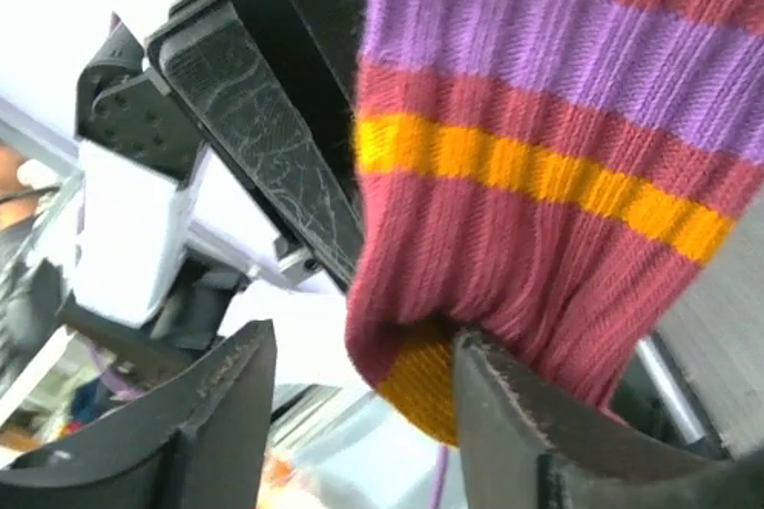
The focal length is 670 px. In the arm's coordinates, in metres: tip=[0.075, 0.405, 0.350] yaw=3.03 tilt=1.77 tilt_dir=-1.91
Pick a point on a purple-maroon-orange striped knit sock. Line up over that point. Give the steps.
Purple-maroon-orange striped knit sock: at (608, 19)
Going straight down, the gripper lands: below the picture
Gap right in the picture ≈ 0.079 m
Gap up in the picture ≈ -0.017 m (measured in the arm's xy plane; from this camera angle, the point appears above the landing spot)
Picture right, in the arm's axes = (cos(yaw), sin(yaw)) = (cos(3.03), sin(3.03)) = (-0.994, 0.111)
Picture up, in the arm's axes = (-sin(yaw), cos(yaw)) = (-0.111, -0.994)
Move = gap right × picture right + gap up × picture up = 0.079 × (-0.994, 0.111) + (-0.017) × (-0.111, -0.994) = (-0.077, 0.026) m
New position = tip + move = (0.075, 0.405) + (-0.077, 0.026) = (-0.002, 0.431) m
Length of the move = √((-0.077)² + 0.026²) = 0.081 m
Lined up before the move (within 0.02 m)? 0.081 ≥ 0.02, so no
